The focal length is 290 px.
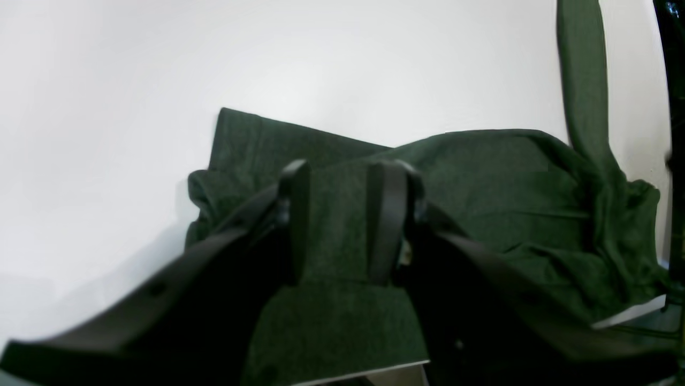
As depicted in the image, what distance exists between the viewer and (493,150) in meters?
0.276

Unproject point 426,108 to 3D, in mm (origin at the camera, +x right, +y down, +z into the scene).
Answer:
(65, -72, 241)

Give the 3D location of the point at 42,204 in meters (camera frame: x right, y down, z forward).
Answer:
(-0.144, 0.004, 0.134)

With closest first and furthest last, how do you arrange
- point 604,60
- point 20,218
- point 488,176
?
point 20,218 → point 488,176 → point 604,60

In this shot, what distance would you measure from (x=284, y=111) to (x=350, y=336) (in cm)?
15.7

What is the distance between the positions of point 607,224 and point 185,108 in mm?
444

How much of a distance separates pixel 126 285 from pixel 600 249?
449 millimetres

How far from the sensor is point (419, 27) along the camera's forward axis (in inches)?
9.35

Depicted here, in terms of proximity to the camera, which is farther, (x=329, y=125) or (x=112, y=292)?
(x=329, y=125)

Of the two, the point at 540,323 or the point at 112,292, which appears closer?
the point at 540,323

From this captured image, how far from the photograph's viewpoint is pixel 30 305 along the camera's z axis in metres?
0.133

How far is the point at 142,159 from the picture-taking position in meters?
0.152

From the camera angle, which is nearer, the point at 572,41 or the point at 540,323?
the point at 540,323

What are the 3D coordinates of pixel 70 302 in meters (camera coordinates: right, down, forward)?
(-0.136, 0.052, 0.139)

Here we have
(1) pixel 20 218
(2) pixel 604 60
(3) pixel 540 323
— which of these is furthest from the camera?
(2) pixel 604 60

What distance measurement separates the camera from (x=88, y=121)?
142 mm

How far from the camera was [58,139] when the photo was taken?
137 millimetres

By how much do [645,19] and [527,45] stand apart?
0.347 metres

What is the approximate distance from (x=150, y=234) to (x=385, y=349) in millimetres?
170

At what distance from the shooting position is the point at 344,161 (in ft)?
0.664

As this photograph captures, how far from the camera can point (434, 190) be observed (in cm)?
24.3

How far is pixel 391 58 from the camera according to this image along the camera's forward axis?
0.224 metres
